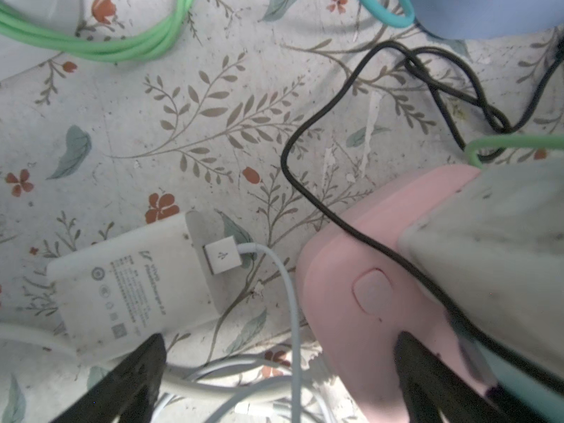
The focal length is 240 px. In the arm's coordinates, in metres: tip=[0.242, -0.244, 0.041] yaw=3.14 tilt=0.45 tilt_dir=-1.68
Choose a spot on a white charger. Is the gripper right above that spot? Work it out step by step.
White charger: at (139, 285)
Spot straight below the gripper: (273, 313)
Error right in the image ≈ -0.056 m
Error up in the image ≈ 0.023 m
Image right, in the arm's axes = (cos(yaw), sin(yaw)) = (cos(3.14), sin(3.14)) = (-1.000, 0.002)
Image up, in the arm's axes = (-sin(yaw), cos(yaw)) = (-0.002, -1.000)
Move = error right × image right + error up × image up = -0.056 × (-1.000, 0.002) + 0.023 × (-0.002, -1.000) = (0.056, -0.023) m
Target = tip + move = (0.242, -0.244) + (0.056, -0.023) = (0.298, -0.267) m
Length of the move = √(0.056² + (-0.023)²) = 0.061 m
Lined up (within 0.02 m)? 0.061 ≥ 0.02, so no
